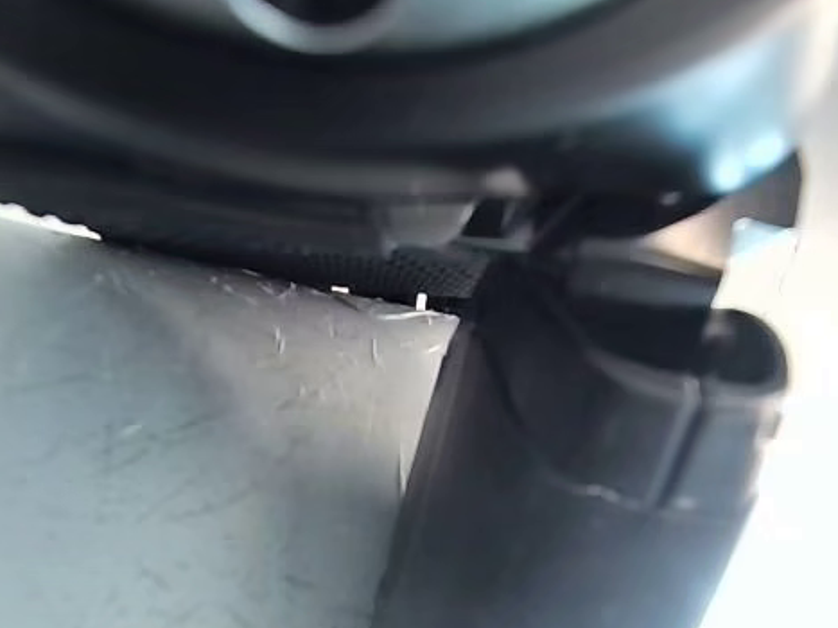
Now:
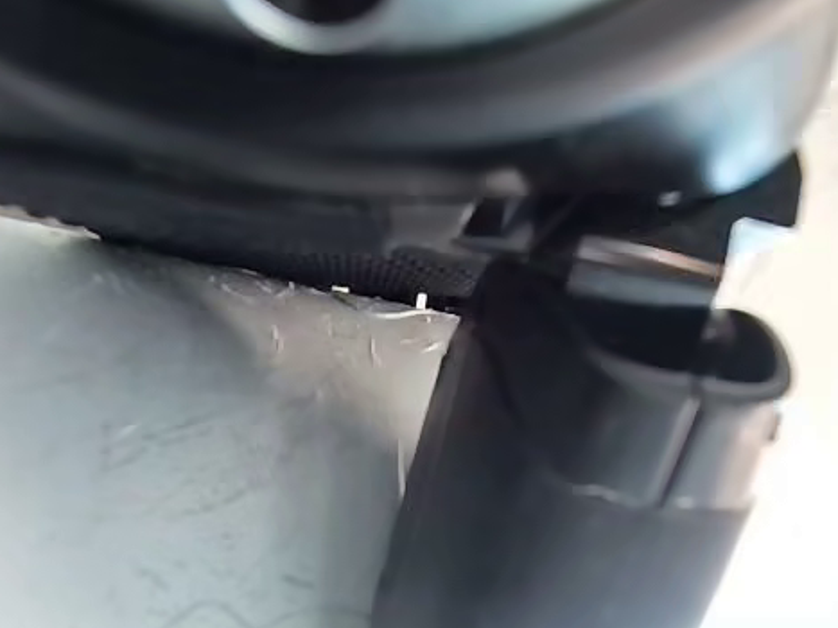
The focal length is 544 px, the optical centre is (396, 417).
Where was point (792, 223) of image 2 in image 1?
on the gripper
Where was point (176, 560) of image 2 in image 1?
moved
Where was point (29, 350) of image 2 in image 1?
moved
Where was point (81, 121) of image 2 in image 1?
on the gripper
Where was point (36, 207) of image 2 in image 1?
on the gripper
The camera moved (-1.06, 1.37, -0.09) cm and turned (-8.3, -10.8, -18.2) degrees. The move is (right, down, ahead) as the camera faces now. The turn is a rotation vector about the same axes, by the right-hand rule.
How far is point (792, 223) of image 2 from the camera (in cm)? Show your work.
Match in image 1: it moves with the camera, so can't triangulate
Depth by eye ≈ 5.8 cm
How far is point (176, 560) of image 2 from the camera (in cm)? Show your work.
Match in image 1: it moved, so can't triangulate
Depth by eye ≈ 7.9 cm
